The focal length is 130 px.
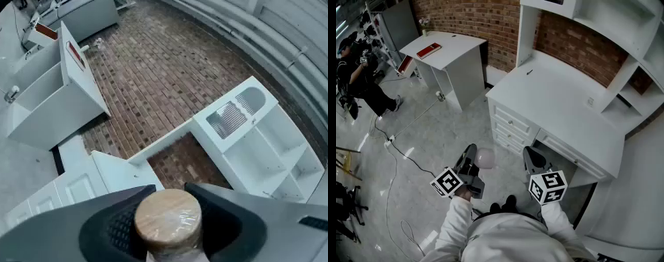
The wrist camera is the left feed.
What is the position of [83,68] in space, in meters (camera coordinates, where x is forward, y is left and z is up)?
(1.068, 0.766, 0.580)

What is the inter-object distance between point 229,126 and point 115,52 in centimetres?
165.7

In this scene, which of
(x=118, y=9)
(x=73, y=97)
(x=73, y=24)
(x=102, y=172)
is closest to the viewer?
(x=102, y=172)

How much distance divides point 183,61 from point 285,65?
1125mm

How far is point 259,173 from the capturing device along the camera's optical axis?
923 millimetres

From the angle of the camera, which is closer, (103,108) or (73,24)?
(103,108)

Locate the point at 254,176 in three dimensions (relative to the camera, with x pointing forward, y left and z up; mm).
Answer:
(924, -719, -379)

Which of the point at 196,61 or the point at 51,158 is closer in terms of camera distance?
the point at 51,158

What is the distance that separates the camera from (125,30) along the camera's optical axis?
5.518 feet

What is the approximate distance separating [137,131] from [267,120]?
1183 millimetres

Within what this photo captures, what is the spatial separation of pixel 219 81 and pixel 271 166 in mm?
948

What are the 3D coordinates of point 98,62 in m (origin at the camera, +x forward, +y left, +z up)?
(1.521, 0.872, 0.896)

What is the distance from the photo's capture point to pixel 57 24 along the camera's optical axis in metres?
1.21

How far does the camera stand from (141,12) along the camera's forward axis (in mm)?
1823

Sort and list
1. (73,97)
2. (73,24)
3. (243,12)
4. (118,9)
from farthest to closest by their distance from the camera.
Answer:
1. (118,9)
2. (73,24)
3. (243,12)
4. (73,97)

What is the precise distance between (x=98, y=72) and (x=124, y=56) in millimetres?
390

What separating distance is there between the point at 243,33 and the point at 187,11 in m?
1.15

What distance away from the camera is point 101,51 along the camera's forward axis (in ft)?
5.19

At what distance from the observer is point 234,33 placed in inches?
51.93

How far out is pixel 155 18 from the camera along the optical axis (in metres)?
1.72

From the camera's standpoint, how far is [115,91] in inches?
53.32

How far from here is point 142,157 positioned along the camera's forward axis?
0.93 m
